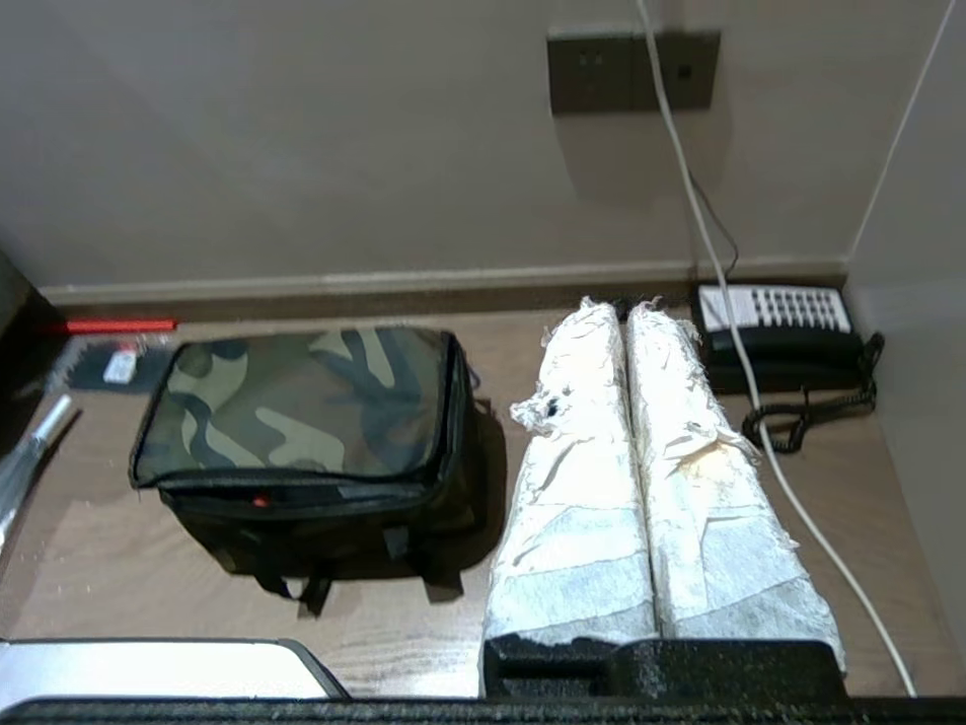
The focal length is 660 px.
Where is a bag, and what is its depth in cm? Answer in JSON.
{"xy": [307, 454], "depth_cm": 65.0}
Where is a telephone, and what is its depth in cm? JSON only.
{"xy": [812, 356], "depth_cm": 82.8}
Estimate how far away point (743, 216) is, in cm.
84.5
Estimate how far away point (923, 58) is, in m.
0.675
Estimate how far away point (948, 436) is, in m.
0.670
